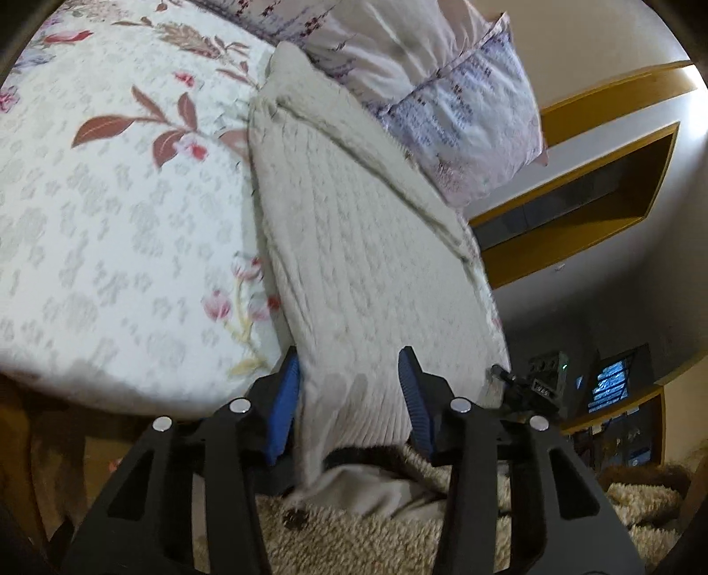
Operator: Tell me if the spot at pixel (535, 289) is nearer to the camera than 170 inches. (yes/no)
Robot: Yes.
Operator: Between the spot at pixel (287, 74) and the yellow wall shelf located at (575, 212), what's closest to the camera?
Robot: spot at pixel (287, 74)
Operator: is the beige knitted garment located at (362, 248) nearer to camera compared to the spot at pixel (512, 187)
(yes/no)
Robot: Yes.
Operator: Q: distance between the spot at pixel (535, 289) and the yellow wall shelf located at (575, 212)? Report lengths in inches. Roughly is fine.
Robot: 31
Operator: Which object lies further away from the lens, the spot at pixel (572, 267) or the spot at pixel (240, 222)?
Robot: spot at pixel (572, 267)
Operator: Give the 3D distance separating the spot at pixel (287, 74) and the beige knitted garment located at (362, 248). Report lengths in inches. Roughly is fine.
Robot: 8
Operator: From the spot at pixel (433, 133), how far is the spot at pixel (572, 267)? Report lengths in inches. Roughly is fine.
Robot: 80
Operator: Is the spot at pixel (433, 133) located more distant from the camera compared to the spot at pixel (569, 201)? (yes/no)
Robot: No.
